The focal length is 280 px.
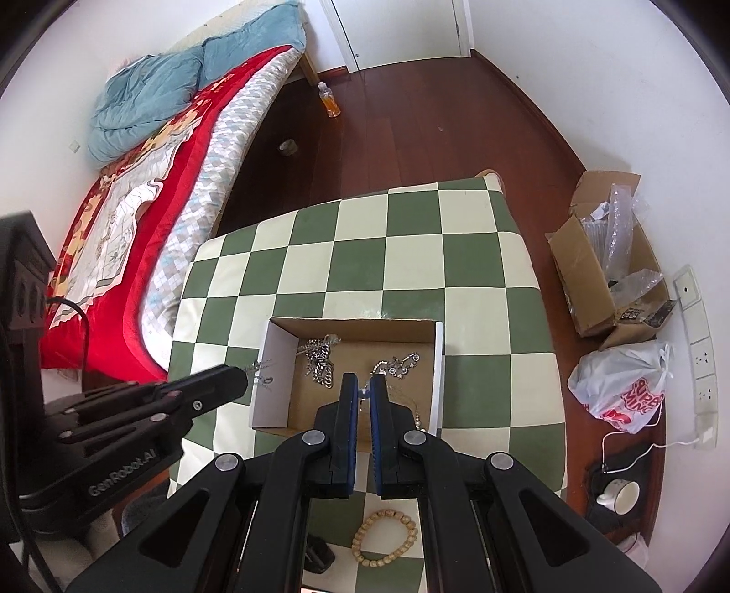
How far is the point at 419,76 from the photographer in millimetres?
1279

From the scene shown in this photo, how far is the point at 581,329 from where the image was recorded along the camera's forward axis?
21.25 inches

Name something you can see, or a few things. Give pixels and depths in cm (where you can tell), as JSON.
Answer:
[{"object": "green-and-cream checkered table", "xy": [411, 256], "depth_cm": 34.3}, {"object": "cup", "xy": [621, 495]}, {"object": "wooden bead bracelet", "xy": [386, 538]}, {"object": "bottle", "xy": [330, 101], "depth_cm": 118.5}, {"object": "shallow cardboard box", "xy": [283, 338], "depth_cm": 30.7}, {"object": "open cardboard box", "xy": [593, 274], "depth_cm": 49.0}]

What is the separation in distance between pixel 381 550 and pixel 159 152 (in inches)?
52.98

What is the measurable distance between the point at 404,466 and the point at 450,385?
0.23 m

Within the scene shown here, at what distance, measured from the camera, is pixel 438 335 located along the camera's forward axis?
23.1cm

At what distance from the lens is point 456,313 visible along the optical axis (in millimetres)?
303

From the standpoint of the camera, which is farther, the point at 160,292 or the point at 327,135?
the point at 327,135

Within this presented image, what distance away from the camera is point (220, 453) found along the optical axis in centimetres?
31.5

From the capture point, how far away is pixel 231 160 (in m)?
0.64

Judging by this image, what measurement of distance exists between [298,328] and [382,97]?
60.80 inches

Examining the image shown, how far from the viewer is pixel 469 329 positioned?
0.29 metres

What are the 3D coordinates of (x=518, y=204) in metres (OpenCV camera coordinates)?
(0.529, -0.360, 0.805)

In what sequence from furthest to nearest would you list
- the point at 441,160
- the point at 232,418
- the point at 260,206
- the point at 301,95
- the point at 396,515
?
the point at 301,95 > the point at 260,206 > the point at 441,160 > the point at 232,418 > the point at 396,515

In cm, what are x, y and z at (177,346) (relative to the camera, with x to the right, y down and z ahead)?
(-31.5, 6.3, 40.2)

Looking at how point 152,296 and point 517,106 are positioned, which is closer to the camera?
point 152,296

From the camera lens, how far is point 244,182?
1231 mm

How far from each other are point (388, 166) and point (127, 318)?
1.01 metres
